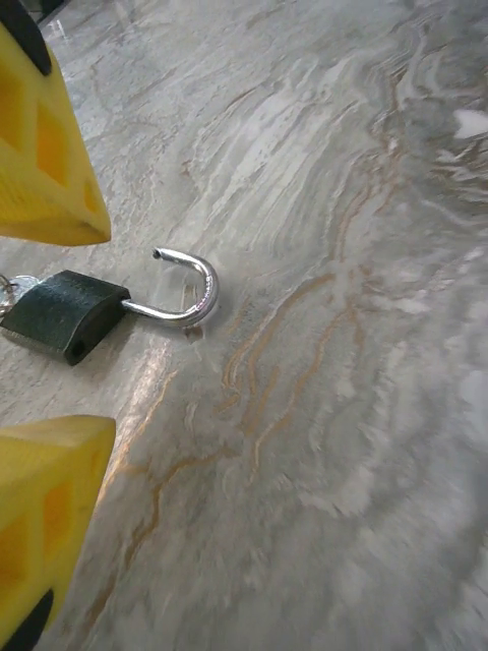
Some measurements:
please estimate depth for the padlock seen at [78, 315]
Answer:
12.4cm
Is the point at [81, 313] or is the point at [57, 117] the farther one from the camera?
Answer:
The point at [81, 313]
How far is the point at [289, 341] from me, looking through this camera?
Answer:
12.4cm
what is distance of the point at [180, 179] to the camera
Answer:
17.6cm
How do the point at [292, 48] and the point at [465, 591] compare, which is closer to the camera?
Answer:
The point at [465, 591]
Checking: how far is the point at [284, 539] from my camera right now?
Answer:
9.5cm
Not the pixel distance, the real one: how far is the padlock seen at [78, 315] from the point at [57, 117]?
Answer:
6.7cm
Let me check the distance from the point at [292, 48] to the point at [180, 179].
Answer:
12.6cm
